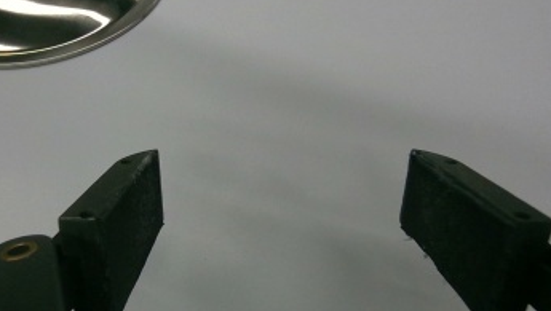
From where the picture was taken, the spot at pixel (246, 90) is about 16.2 centimetres away.
From where the picture was taken, the spot at pixel (425, 114) is about 15.9 centimetres away.
From where the picture was taken, the spot at pixel (69, 75) is about 16.2 centimetres away.
From where the picture was taken, the spot at pixel (325, 161) is about 14.3 centimetres away.
From where the picture was taken, the spot at pixel (507, 2) is about 20.6 centimetres away.
